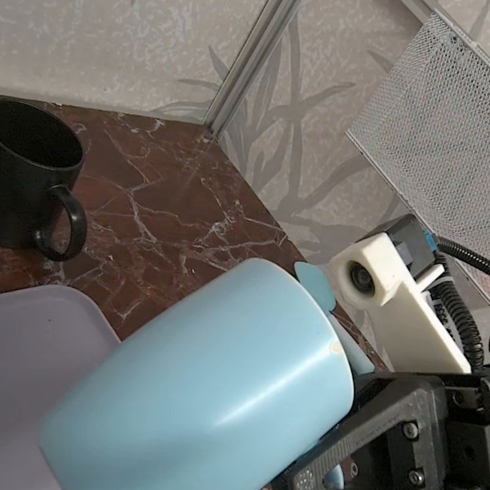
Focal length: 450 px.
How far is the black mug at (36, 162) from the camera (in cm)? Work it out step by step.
True span ≈ 12.1 cm
Endpoints: (12, 247), (50, 113)
Span in pixels = √((50 − 12)² + (247 − 113)²) = 139 px
Depth = focal length × true span / span in pixels = 450 × 12.1 / 139 = 39.2 cm
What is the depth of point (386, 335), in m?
0.252
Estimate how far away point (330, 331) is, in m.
0.171
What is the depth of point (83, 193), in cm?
51.8
